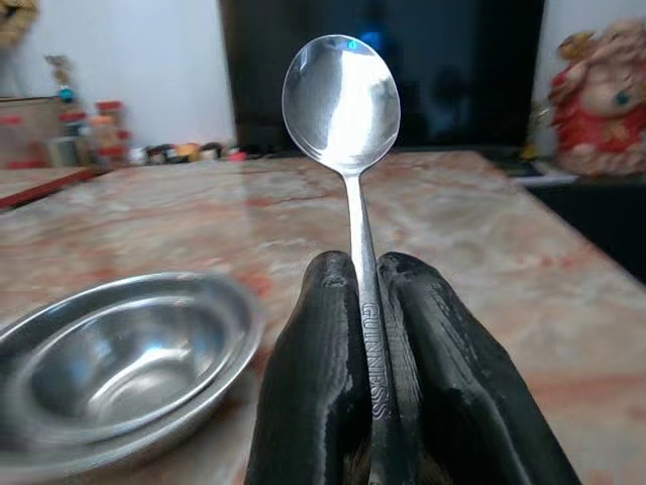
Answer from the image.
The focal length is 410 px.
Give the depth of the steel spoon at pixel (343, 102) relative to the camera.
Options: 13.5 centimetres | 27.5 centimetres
13.5 centimetres
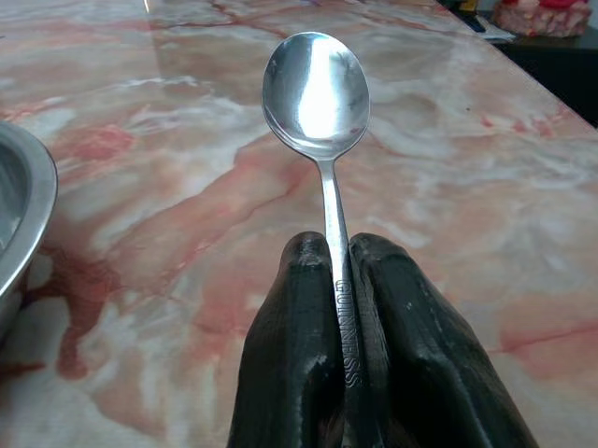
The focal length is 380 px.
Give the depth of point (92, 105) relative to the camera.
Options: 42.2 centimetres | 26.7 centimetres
26.7 centimetres
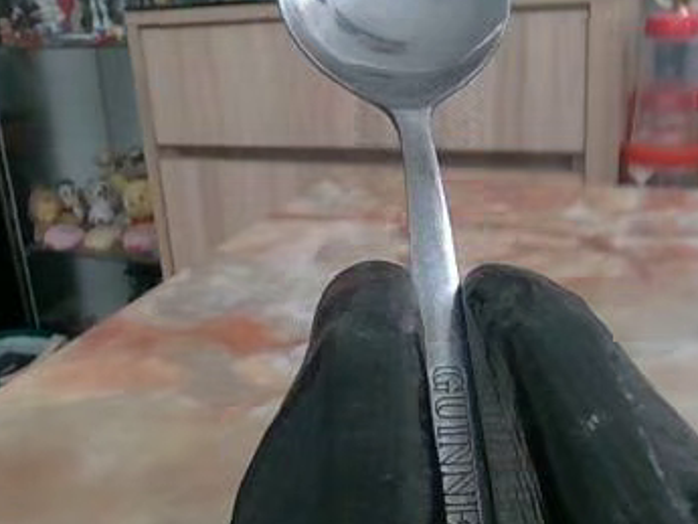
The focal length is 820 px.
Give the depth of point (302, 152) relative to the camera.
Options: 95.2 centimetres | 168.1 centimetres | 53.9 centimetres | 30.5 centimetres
95.2 centimetres
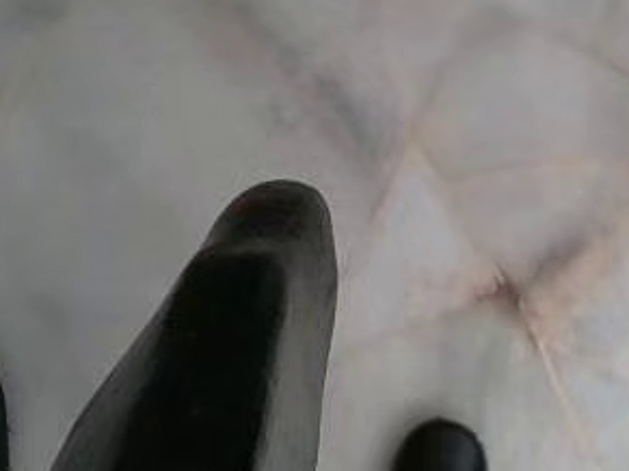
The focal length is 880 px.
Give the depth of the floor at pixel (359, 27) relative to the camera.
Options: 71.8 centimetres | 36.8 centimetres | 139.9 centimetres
71.8 centimetres
